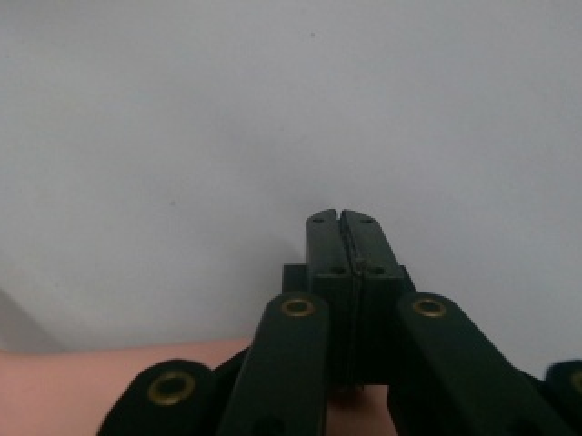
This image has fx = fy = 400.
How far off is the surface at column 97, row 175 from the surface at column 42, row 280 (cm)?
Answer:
3.3 cm.
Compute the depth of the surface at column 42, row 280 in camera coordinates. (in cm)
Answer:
10.5 cm.
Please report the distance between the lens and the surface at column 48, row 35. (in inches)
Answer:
5.3 in.
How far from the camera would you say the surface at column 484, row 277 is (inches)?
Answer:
5.0 in.
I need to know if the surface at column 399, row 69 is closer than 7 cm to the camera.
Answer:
No.
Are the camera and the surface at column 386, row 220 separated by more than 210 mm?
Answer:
No.
